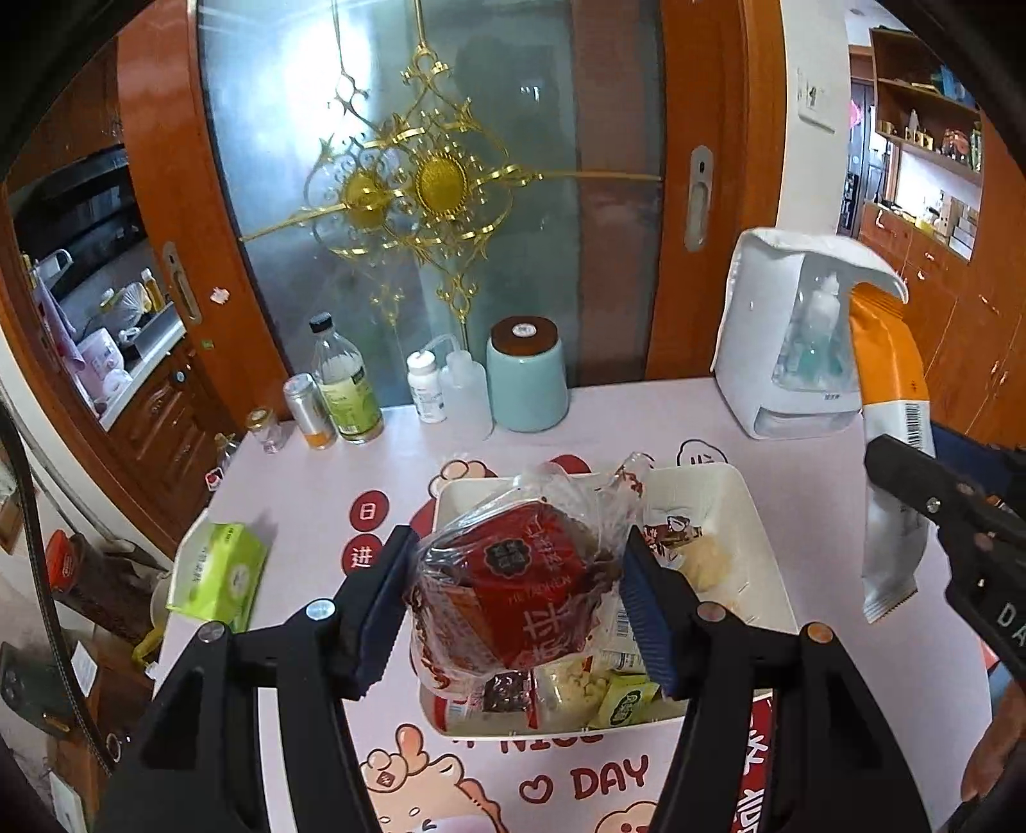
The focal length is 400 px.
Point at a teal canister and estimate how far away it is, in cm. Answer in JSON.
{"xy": [526, 379], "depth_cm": 48.6}
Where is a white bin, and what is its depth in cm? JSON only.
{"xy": [743, 544], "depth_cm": 34.1}
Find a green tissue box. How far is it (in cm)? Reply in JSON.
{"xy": [218, 571], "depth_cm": 33.2}
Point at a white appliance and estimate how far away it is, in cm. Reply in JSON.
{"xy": [796, 340], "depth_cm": 39.8}
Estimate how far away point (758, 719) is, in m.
0.248
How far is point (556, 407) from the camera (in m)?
0.536
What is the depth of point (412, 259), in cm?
49.1
